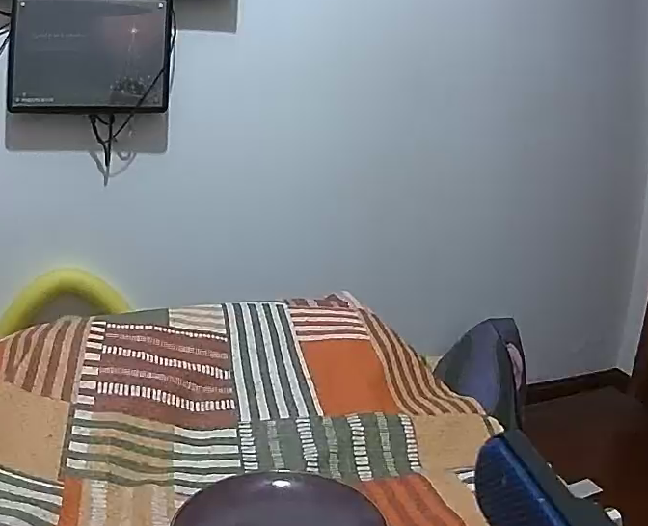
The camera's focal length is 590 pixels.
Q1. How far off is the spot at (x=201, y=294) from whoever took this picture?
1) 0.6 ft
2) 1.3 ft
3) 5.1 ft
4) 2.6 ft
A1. 3) 5.1 ft

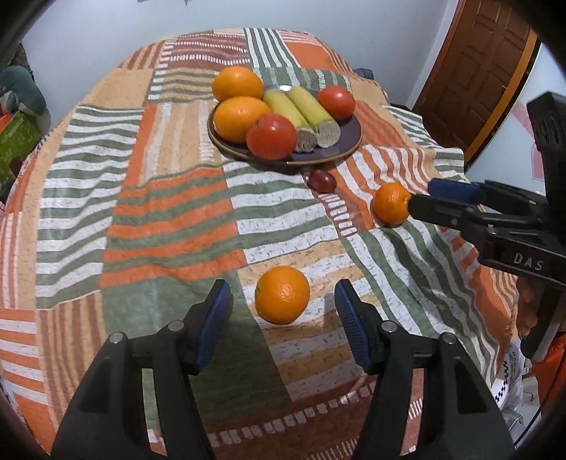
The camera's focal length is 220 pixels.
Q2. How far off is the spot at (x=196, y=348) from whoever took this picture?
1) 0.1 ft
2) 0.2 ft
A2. 2) 0.2 ft

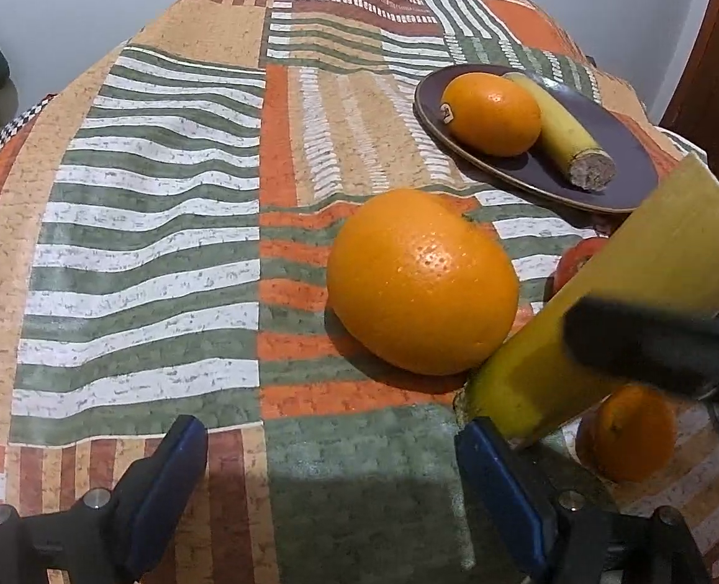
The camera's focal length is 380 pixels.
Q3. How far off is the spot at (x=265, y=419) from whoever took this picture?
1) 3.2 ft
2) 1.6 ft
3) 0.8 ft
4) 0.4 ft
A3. 4) 0.4 ft

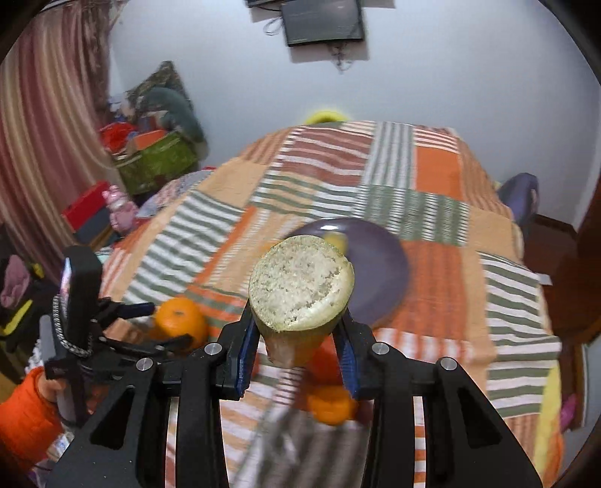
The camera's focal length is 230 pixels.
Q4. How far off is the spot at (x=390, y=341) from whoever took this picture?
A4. 0.7 ft

